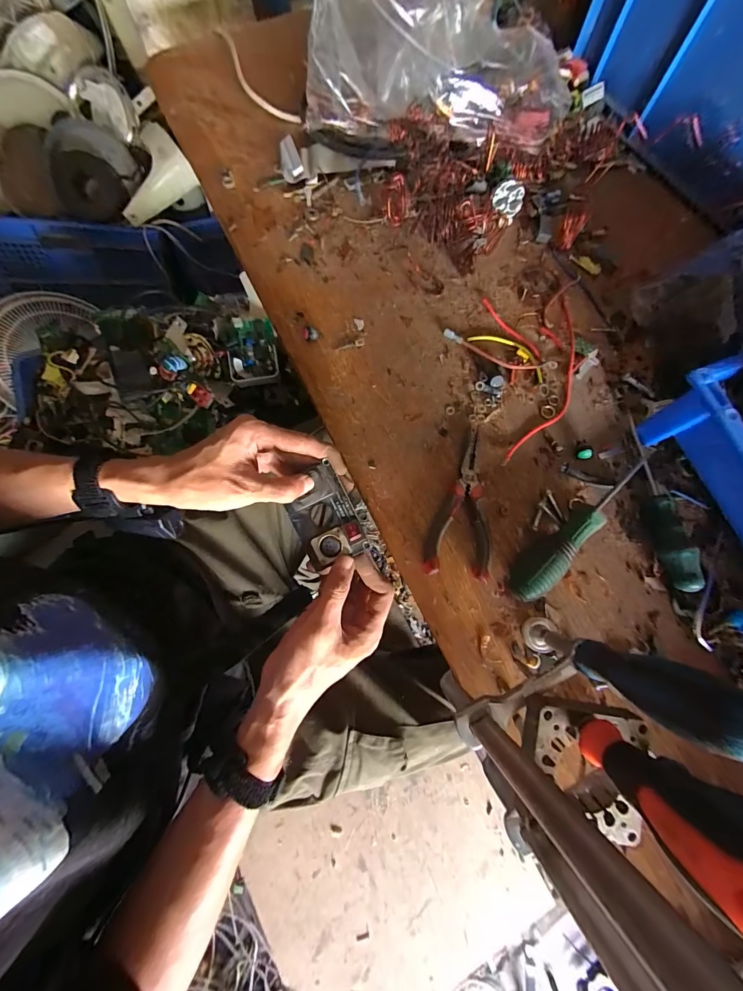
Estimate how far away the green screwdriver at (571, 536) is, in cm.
32.8
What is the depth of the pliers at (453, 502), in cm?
34.6
